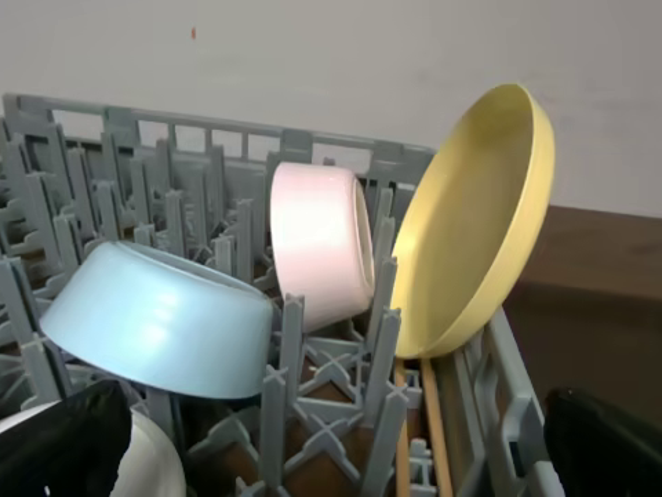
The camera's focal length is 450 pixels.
### Measure the surface at (440, 474) to the chopsticks seen at (435, 428), straight line. (Unit: centimetres)
About 2.8 centimetres, straight-line.

### What's the depth of the plate seen at (475, 228) in this frame? (Unit: centimetres)
I'd estimate 31.0 centimetres.

### Camera distance of the surface at (451, 184)? (Unit: centimetres)
Looks like 35.8 centimetres.

### How much farther off is the chopsticks seen at (435, 428) than the surface at (145, 376)? (Unit: centimetres)
7.8 centimetres, approximately.

